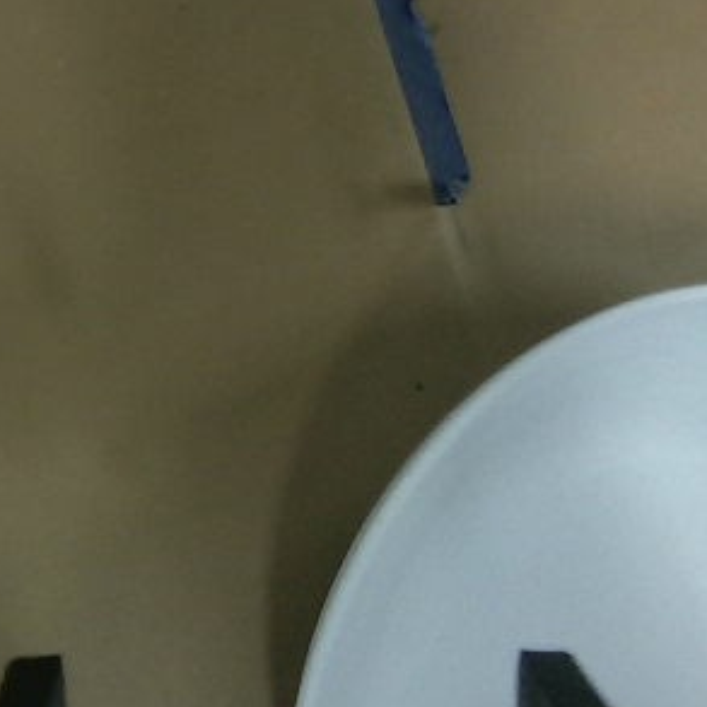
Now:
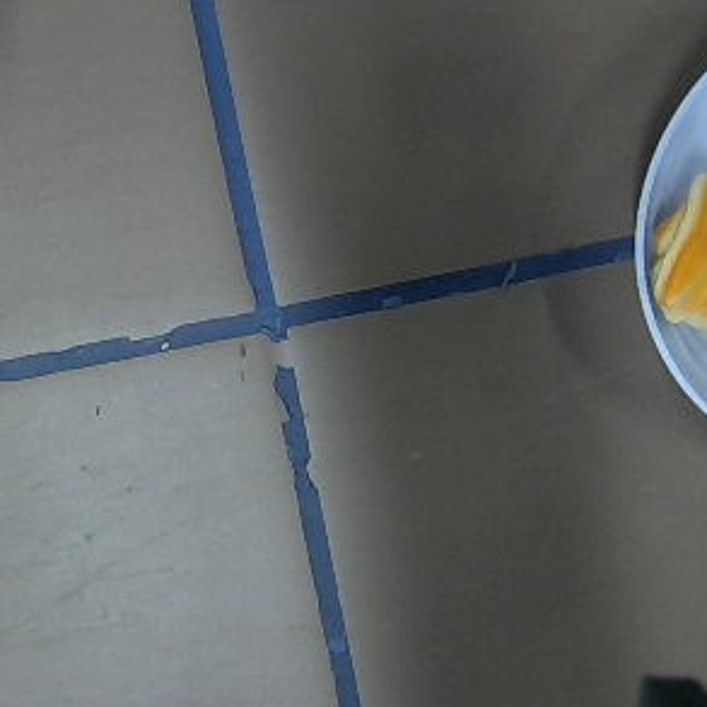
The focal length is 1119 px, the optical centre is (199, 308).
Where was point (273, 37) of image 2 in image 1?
out of view
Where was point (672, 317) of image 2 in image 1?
out of view
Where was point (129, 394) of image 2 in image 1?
out of view
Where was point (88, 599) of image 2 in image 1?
out of view
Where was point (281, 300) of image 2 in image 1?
out of view
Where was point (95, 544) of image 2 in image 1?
out of view
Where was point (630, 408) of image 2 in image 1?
out of view
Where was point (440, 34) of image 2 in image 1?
out of view
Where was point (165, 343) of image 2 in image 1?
out of view
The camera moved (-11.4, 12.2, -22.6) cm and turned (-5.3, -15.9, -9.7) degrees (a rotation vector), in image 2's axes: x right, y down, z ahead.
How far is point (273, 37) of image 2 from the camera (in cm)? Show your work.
In image 1: out of view, so can't triangulate
Depth: about 47.0 cm
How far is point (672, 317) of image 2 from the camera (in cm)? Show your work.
In image 1: out of view, so can't triangulate
Depth: about 45.2 cm
